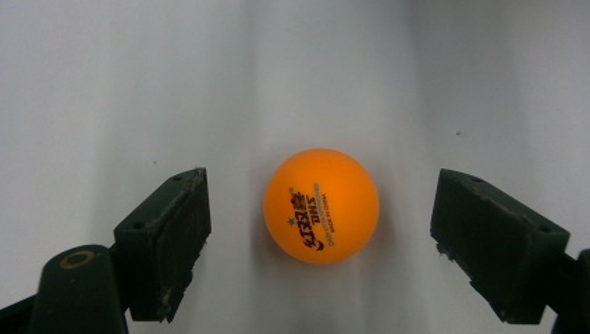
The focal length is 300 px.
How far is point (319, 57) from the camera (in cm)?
14.7
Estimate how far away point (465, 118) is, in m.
0.133
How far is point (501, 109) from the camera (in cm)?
13.3
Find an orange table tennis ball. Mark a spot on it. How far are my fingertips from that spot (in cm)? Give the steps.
Where the fingertips would meet: at (320, 187), depth: about 11.4 cm
Orange table tennis ball: at (320, 196), depth: about 9.2 cm
Ahead = object depth - fingertip depth = 9.2 - 11.4 = -2.2 cm
Right of the fingertips: about -0.2 cm
Down from the fingertips: about 0.2 cm
Distance = sqrt(ahead^2 + right^2 + down^2) = sqrt((-2.2)^2 + (-0.2)^2 + 0.2^2) = 2.2 cm
